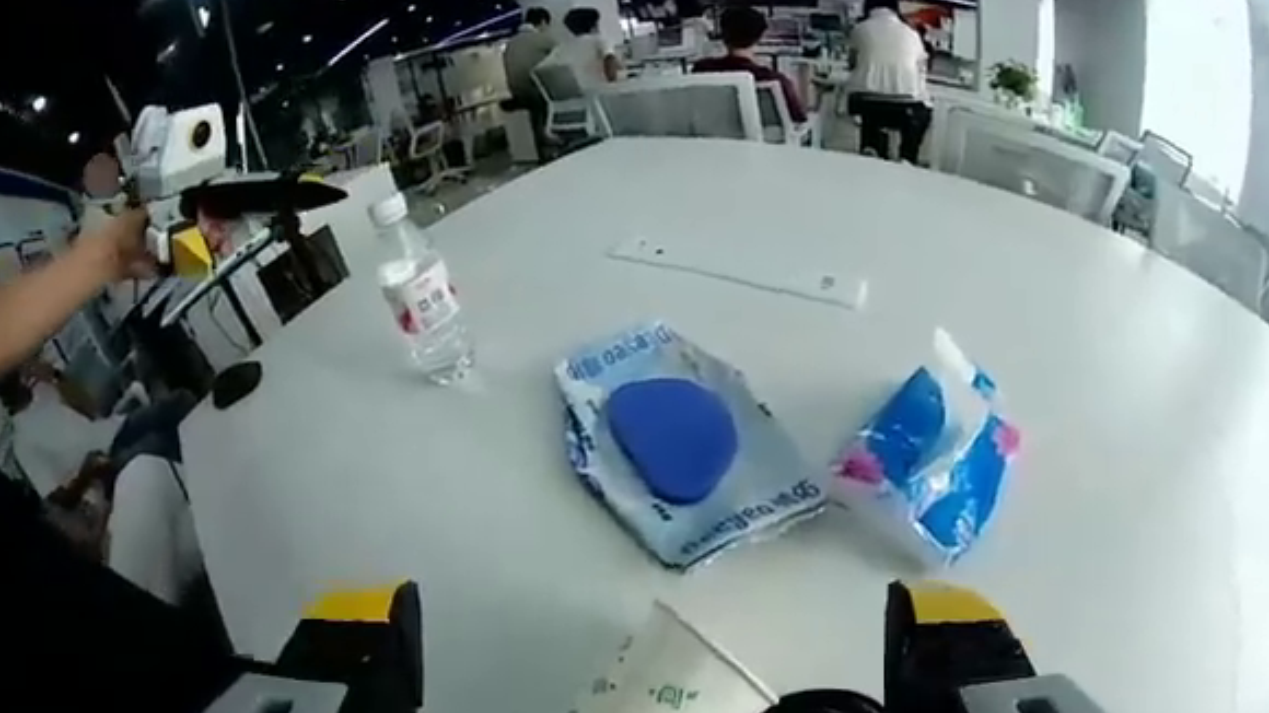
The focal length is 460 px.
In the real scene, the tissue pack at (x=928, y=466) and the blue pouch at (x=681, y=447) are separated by 15.8 centimetres, point to point.
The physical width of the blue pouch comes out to 7.7 centimetres.
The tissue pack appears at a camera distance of 21.5 centimetres.
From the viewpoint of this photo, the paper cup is 14.0 centimetres away.
